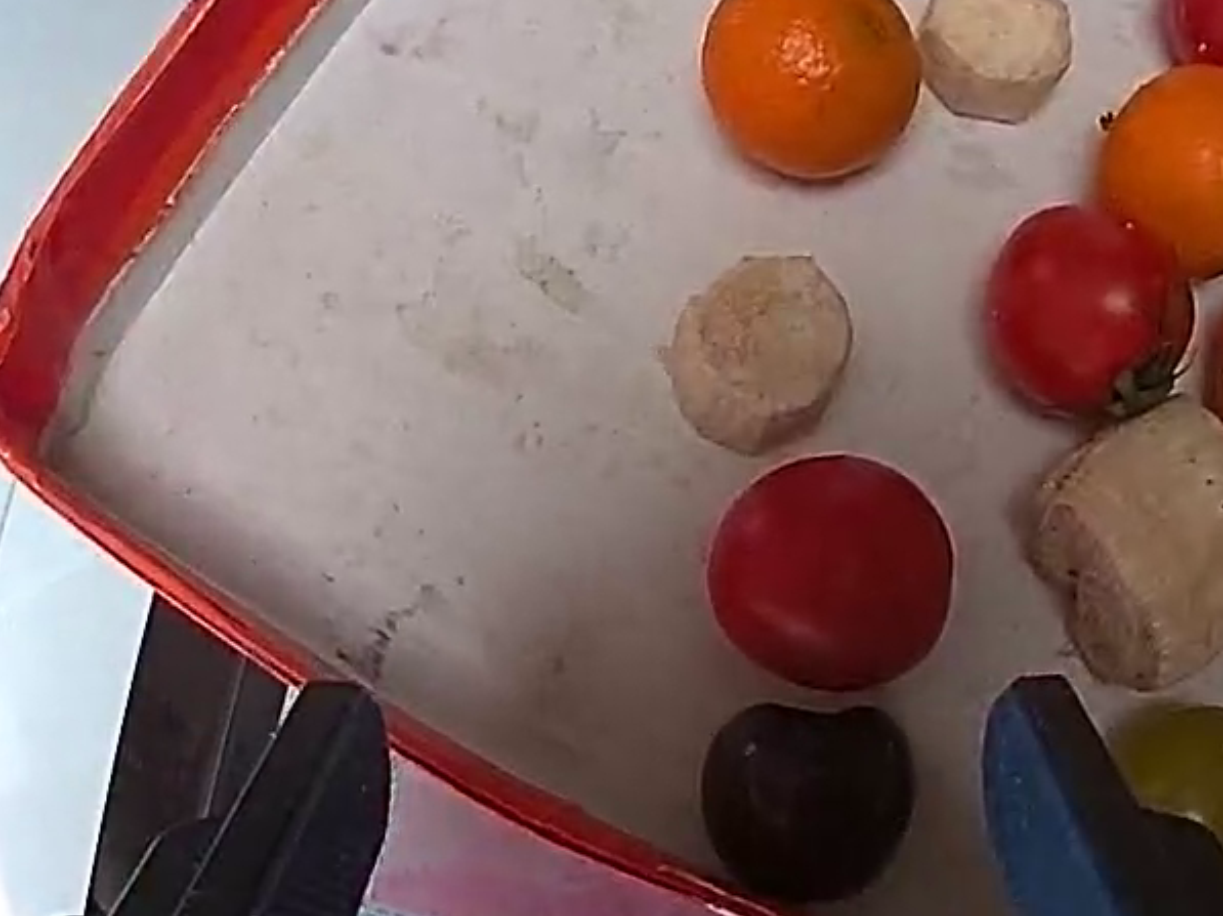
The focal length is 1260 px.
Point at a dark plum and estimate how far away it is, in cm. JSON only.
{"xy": [810, 800], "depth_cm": 15.4}
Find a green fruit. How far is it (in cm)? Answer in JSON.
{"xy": [1199, 765], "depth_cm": 15.8}
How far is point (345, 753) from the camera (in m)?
0.10
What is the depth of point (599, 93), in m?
0.22
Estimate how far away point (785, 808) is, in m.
0.15
